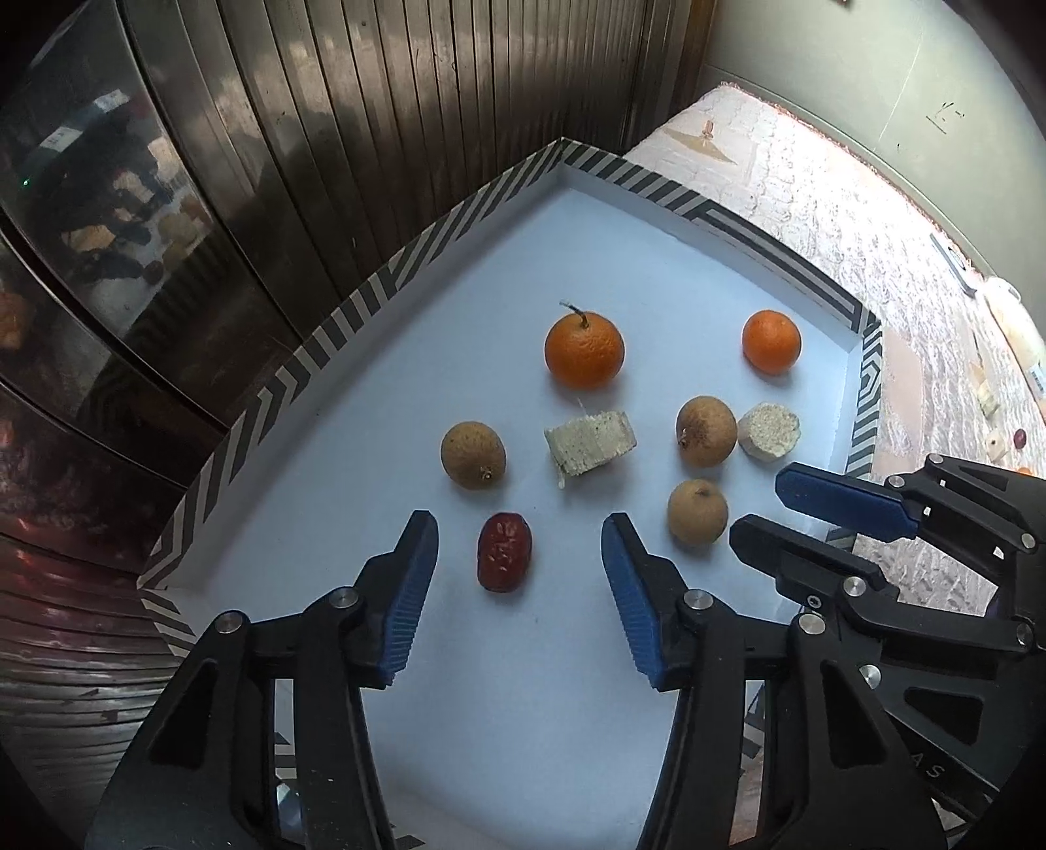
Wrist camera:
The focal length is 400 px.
width (the larger beige chunk at (582,444))	0.7 inches
the white tray camera range	4.8 inches
physical length of the larger beige chunk at (582,444)	1.2 inches
